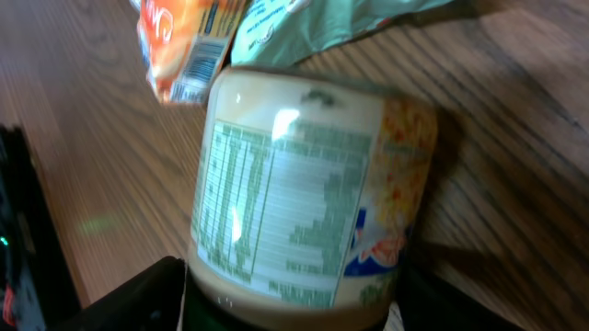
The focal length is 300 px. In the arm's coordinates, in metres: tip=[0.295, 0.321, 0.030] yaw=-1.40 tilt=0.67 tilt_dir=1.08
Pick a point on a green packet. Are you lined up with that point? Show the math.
Green packet: pixel (289, 28)
Spot straight below the gripper: (291, 273)
Error right in the picture ≈ -0.009 m
Error up in the picture ≈ 0.082 m
Picture right, in the arm's axes = (cos(yaw), sin(yaw)) = (cos(-1.40), sin(-1.40)) = (0.170, -0.985)
Picture up, in the arm's axes = (-sin(yaw), cos(yaw)) = (0.985, 0.170)
Move = error right × picture right + error up × picture up = -0.009 × (0.170, -0.985) + 0.082 × (0.985, 0.170) = (0.079, 0.023) m
Target = tip + move = (0.295, 0.321) + (0.079, 0.023) = (0.374, 0.344) m
Length of the move = √(0.079² + 0.023²) = 0.082 m
Lined up (within 0.02 m)? 0.082 ≥ 0.02, so no
